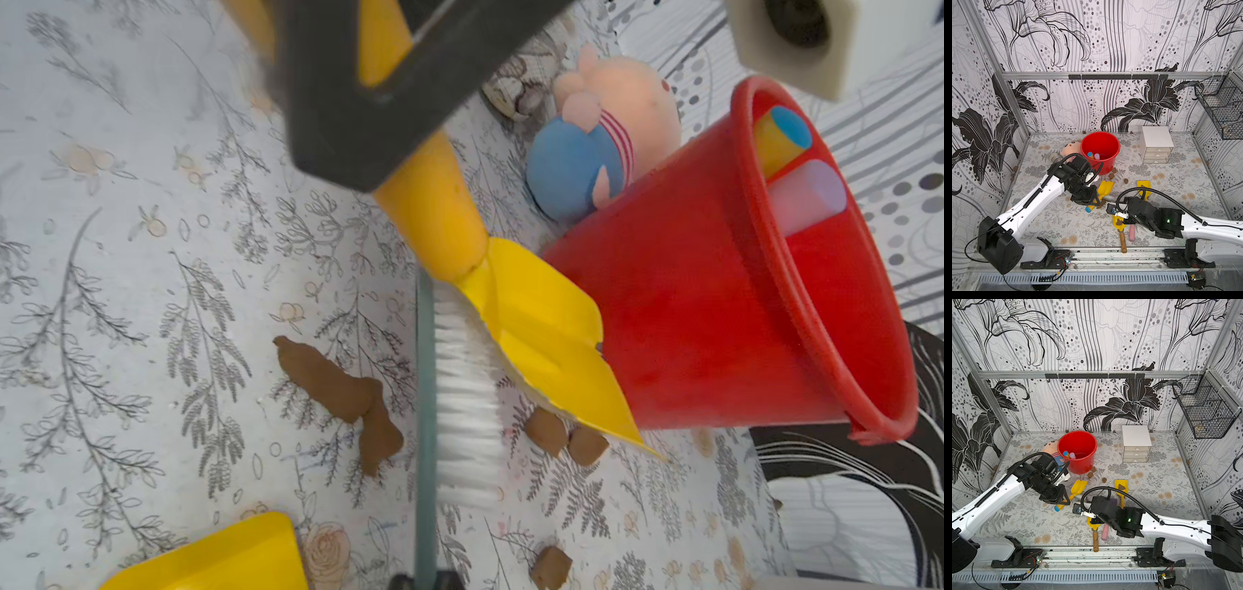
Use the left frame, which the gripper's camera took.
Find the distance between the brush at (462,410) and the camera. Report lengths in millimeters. 111
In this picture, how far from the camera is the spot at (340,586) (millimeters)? 225
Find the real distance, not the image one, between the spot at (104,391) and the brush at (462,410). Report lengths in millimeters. 173
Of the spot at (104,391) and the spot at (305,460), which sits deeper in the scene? spot at (305,460)
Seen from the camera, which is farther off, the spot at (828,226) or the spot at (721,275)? spot at (828,226)
